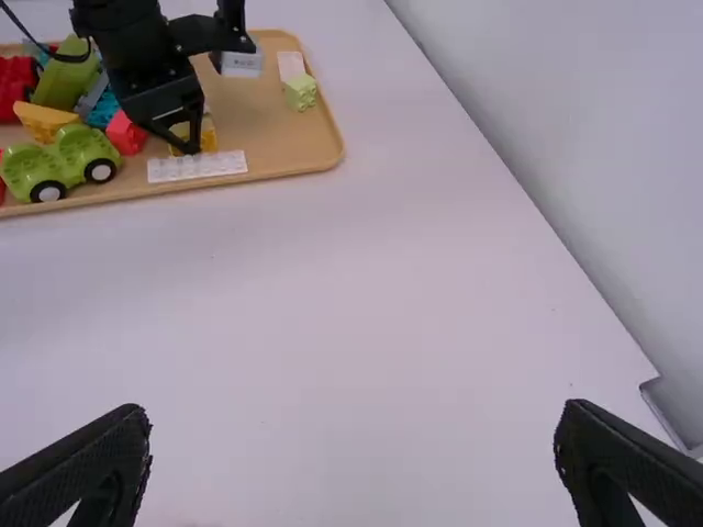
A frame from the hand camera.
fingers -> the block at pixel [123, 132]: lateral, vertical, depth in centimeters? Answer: 22.6 centimeters left, then 1.0 centimeters up, then 36.3 centimeters forward.
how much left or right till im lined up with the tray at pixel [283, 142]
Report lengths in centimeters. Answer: 7.9 centimeters left.
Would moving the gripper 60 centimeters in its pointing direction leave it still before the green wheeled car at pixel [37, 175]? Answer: No.
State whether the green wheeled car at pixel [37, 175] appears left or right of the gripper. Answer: Left.
